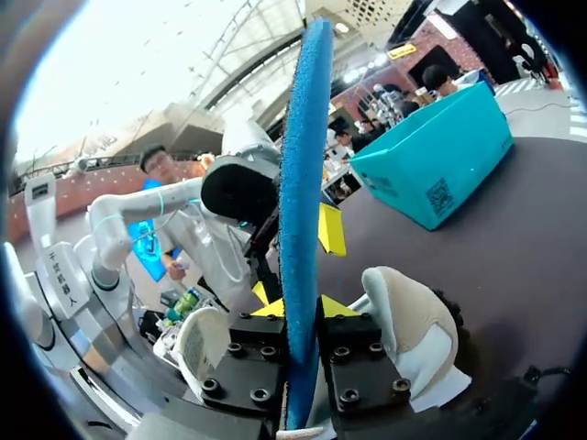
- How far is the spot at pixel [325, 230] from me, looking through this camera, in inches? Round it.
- 6 in.
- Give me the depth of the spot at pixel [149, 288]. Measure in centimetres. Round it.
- Looks like 164 cm.
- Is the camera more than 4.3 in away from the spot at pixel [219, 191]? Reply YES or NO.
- YES
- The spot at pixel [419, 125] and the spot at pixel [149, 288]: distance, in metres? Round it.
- Around 2.73 m, point to point.
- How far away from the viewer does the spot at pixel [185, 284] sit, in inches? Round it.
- I'd estimate 87 in.
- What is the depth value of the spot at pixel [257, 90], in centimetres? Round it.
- The camera is 516 cm from the spot at pixel [257, 90].
